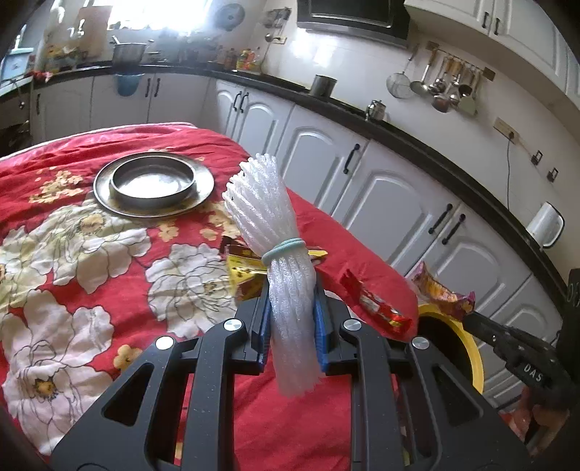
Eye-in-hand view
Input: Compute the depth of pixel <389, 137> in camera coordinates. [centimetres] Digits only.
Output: 67.1
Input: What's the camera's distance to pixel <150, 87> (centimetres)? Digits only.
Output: 98.3
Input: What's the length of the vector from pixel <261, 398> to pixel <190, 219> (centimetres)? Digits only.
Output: 22.6
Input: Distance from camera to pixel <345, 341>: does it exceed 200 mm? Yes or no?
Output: no
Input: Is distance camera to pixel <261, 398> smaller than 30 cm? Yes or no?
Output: yes
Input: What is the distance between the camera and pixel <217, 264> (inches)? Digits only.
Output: 9.3
